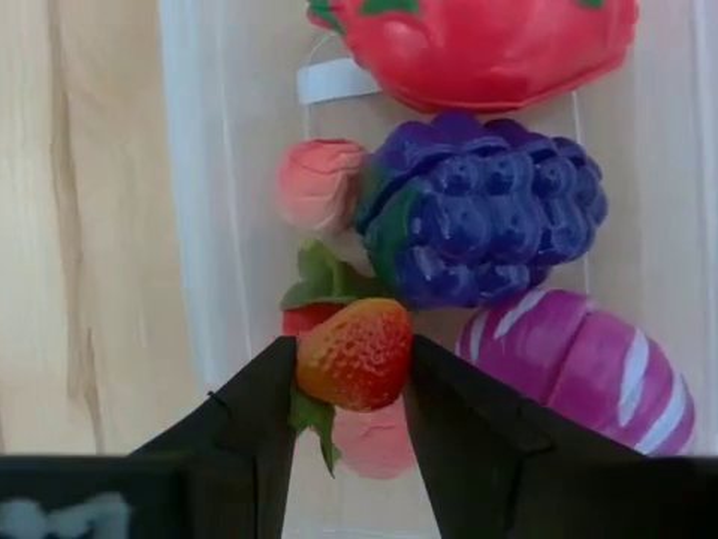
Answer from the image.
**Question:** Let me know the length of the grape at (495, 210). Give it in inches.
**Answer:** ~2.5in

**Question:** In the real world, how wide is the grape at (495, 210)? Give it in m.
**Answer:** ~0.042m

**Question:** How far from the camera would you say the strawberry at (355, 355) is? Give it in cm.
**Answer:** ~8.9cm

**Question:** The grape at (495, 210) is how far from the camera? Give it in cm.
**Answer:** ~10.4cm

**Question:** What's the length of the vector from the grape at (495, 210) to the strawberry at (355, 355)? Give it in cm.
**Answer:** ~4.6cm

